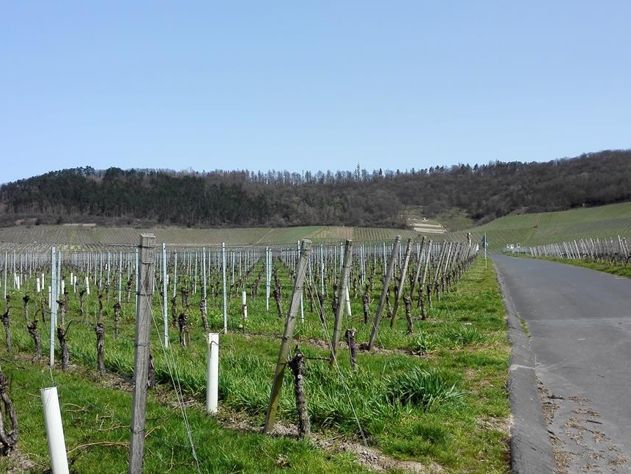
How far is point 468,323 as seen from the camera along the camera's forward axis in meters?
12.5

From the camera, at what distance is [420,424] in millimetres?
5703

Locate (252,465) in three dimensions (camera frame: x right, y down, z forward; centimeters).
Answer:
(-46, 166, 483)

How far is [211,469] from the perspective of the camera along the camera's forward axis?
4.78 metres

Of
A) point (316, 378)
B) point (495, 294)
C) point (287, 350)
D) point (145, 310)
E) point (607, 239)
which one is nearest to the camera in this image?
point (145, 310)

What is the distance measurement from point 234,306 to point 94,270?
948 inches

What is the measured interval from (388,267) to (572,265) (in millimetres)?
31003

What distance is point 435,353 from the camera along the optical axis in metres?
9.63

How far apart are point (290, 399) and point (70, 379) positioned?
3.41 meters

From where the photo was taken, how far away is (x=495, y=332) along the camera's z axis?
449 inches

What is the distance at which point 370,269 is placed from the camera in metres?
27.6

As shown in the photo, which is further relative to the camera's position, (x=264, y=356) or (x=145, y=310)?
(x=264, y=356)

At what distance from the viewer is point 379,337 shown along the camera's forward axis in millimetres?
10742

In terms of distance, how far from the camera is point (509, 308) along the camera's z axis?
1549 centimetres

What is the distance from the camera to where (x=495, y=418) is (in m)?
6.11

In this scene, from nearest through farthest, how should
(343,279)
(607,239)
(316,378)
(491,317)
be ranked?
1. (316,378)
2. (343,279)
3. (491,317)
4. (607,239)

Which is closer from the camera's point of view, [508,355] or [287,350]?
[287,350]

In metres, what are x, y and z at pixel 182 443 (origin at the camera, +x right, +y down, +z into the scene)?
(-1.07, 1.67, 5.37)

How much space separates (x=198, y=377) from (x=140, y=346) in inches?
149

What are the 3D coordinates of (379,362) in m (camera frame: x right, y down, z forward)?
(0.82, 1.62, 8.54)

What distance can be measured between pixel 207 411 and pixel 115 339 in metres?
5.96

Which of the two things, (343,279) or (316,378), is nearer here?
(316,378)

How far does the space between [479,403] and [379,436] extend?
1549mm
